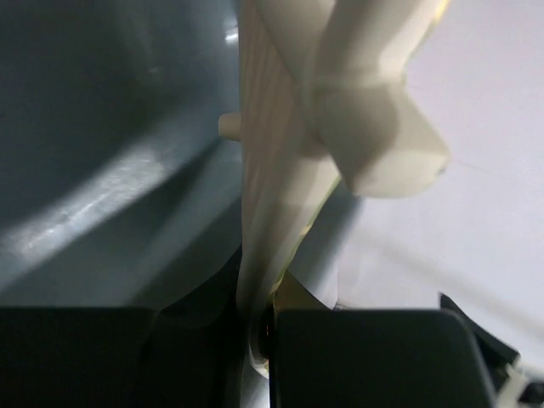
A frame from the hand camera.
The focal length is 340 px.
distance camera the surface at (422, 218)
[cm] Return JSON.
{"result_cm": 72.4}
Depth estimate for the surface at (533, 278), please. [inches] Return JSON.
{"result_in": 26.6}
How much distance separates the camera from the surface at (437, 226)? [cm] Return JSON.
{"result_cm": 71.7}
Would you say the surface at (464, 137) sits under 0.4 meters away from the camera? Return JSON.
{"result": false}
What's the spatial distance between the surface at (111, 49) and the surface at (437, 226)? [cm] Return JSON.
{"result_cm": 69.5}
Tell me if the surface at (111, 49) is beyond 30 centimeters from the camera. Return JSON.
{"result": false}
